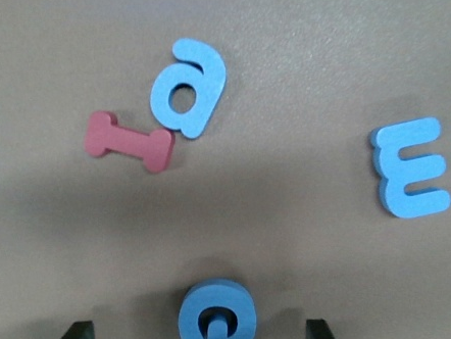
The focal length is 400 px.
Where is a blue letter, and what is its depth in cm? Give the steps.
Location: (398, 172)
Edge pixels: (378, 173), (445, 163)
Apparent size = sqrt((445 - 378)^2 + (173 - 163)^2) = 68 px
Real size: about 2.5 cm
Depth = focal length * real size / apparent size = 400 * 2.5 / 68 = 14.7 cm
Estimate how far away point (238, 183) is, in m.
0.15
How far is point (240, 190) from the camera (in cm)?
15.6
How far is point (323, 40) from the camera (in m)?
0.15
